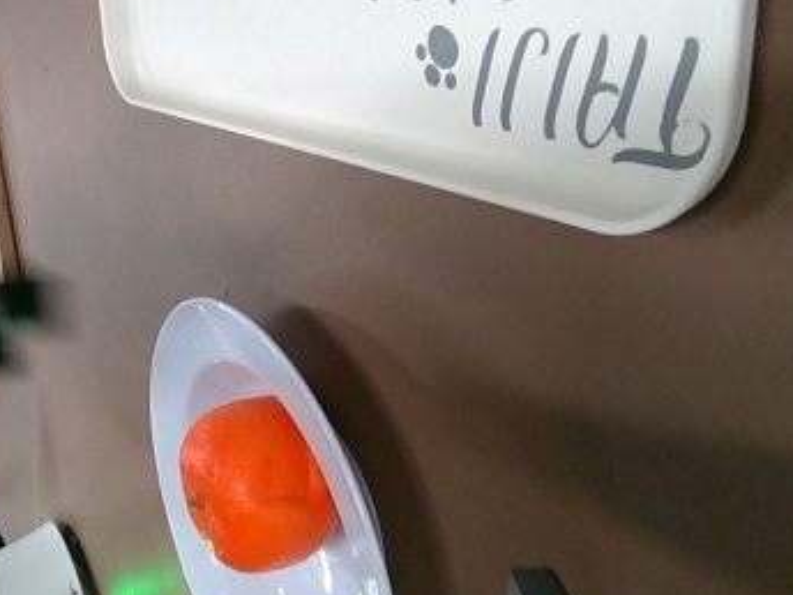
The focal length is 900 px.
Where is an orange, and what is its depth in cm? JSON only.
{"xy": [257, 496], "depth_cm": 36.3}
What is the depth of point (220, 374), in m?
0.421
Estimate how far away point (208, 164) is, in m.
0.441
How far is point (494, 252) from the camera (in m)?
0.276
